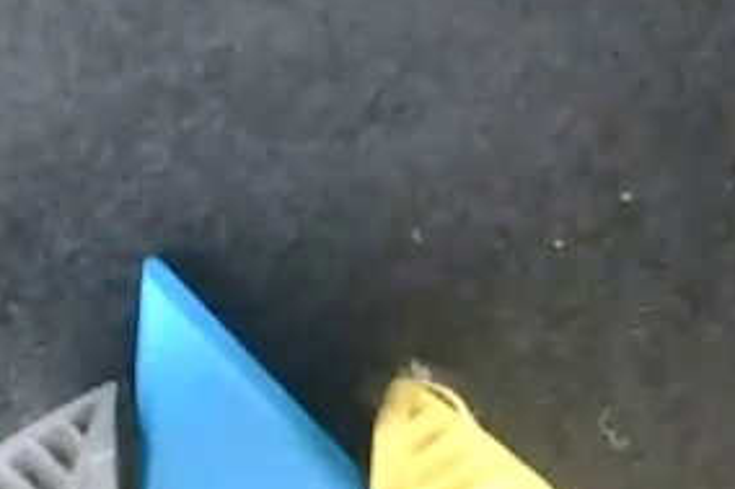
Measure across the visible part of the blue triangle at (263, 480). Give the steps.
Actual size ~ 2.1 cm
Endpoints: (138, 473), (363, 487)
Size in pixels = sqrt((363 - 138)**2 + (487 - 473)**2) = 225 px
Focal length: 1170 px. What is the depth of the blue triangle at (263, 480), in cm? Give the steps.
Distance = focal length * actual size / size in pixels = 1170 * 2.1 / 225 = 10.9 cm
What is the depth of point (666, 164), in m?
0.109
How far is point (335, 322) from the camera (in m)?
0.113
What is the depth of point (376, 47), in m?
0.103
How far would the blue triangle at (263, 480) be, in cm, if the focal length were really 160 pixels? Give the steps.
Distance = focal length * actual size / size in pixels = 160 * 2.1 / 225 = 1.5 cm
